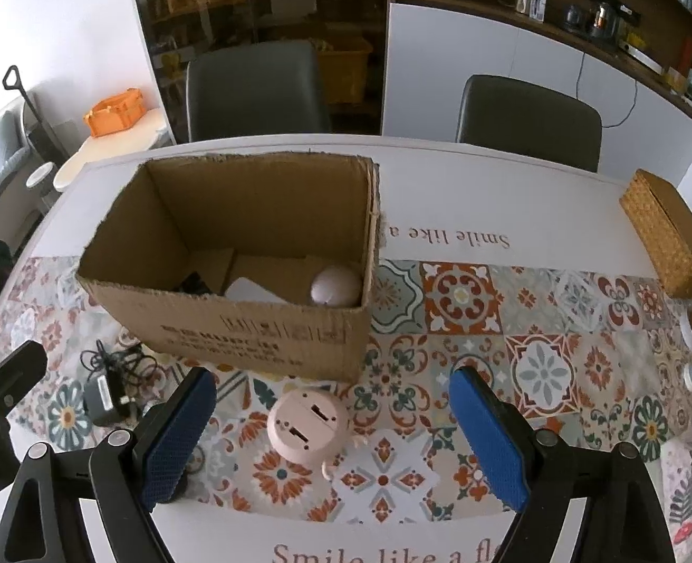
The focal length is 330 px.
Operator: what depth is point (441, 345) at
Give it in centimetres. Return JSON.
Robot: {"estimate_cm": 33.3}
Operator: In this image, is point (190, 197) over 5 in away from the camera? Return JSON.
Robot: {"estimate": true}
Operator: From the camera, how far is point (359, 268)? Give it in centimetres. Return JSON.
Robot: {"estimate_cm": 36.9}
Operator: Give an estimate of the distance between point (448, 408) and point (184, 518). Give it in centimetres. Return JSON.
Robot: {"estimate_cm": 28.2}
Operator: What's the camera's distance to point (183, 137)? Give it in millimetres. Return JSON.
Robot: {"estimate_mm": 1156}
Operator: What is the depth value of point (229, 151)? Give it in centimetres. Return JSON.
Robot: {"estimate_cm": 54.7}
